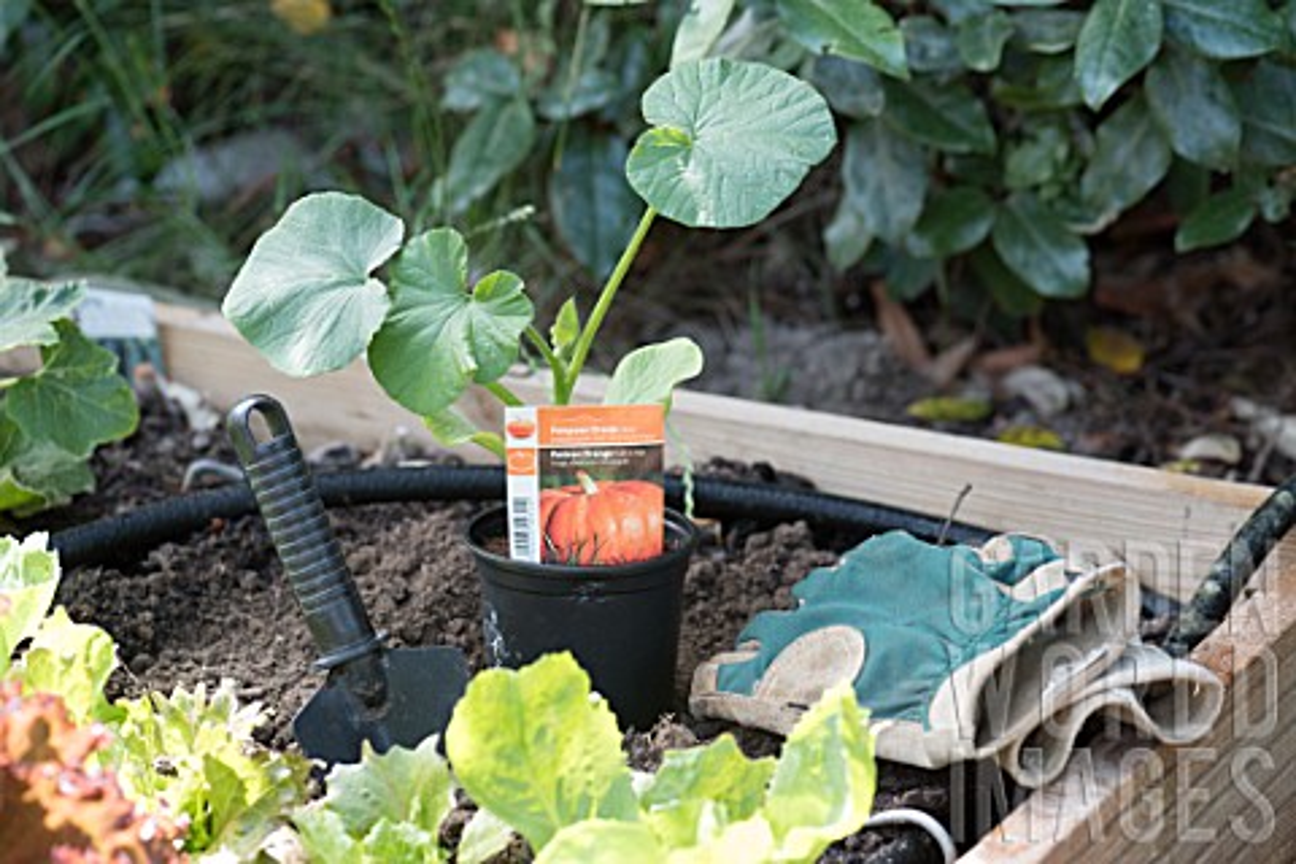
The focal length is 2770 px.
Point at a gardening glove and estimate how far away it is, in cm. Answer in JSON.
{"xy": [959, 657], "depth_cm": 141.4}
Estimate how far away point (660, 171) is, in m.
1.397
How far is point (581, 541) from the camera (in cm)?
141.4
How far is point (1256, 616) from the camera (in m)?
1.511
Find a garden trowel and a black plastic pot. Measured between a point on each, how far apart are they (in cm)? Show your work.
Garden trowel: at (338, 611), depth: about 139.3 cm
Black plastic pot: at (589, 616), depth: about 140.3 cm
Difference in the image plane: about 12.6 cm
Depth difference = 140.3 - 139.3 = 1.0 cm
Total distance = sqrt(difference in the image plane^2 + depth difference^2) = sqrt(12.6^2 + 1.0^2) = 12.6 cm
